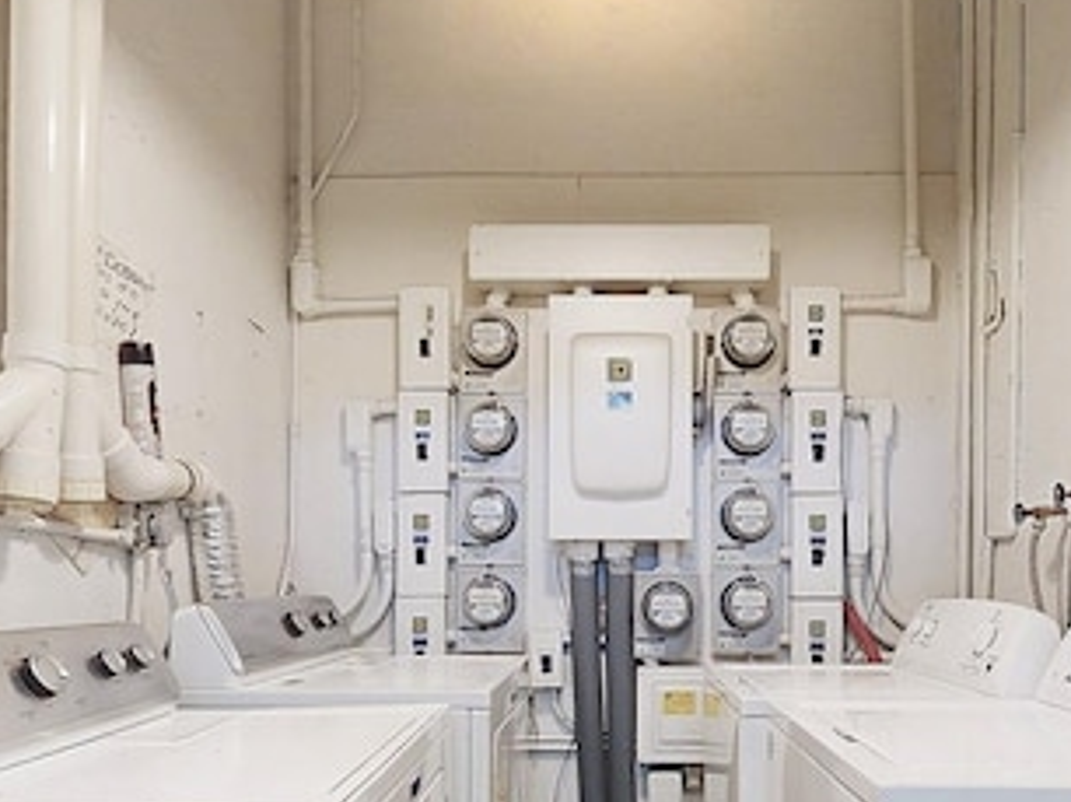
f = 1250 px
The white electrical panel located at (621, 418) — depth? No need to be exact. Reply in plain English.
The white electrical panel located at (621, 418) sits about 3.2 metres away.
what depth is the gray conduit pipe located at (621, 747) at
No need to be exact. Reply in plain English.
I'd say 3.3 metres.
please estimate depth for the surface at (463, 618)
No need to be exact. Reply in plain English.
3.5 metres or so.
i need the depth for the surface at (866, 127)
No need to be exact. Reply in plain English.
3.5 metres or so.
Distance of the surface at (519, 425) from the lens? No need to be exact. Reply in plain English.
About 3.4 metres from the camera.
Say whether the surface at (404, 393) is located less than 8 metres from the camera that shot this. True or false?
true
